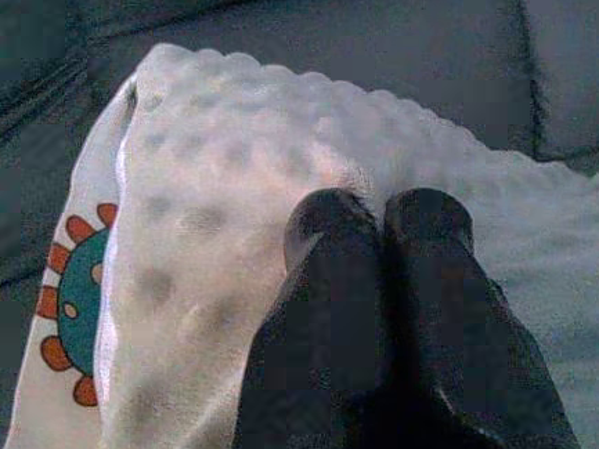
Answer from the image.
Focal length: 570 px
How far away does pixel [596, 395] sit from the point where this was shot, in cm? Leave out the unit.
Answer: 9.1
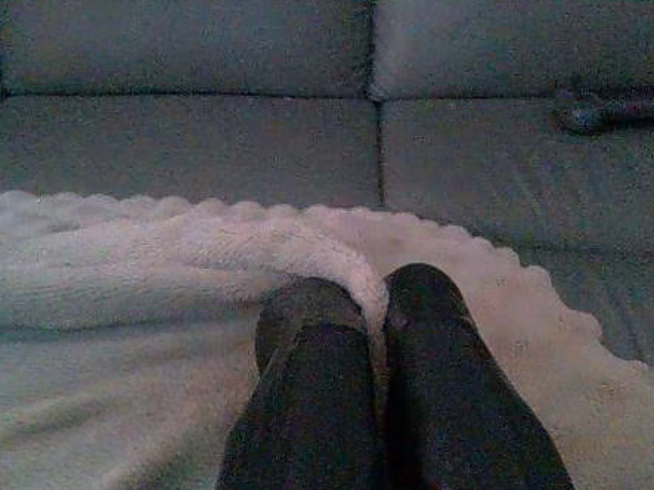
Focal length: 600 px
How far away does pixel [96, 384] sit from the point where this was shot, in cm? Leave out the unit.
Answer: 9.7
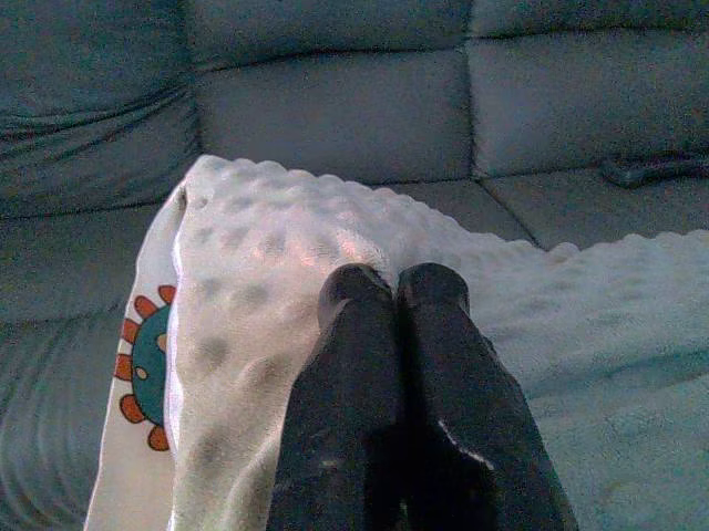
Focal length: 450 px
How far away does pixel [558, 289] sit from the point where this was shot, in cm? Leave out the unit.
Answer: 13.9
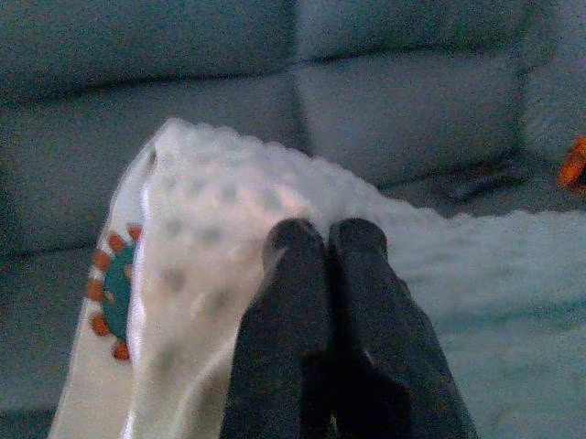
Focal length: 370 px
How far away does pixel [0, 16] sit from the point where this was shot, in cm? Leave out the unit.
Answer: 52.4
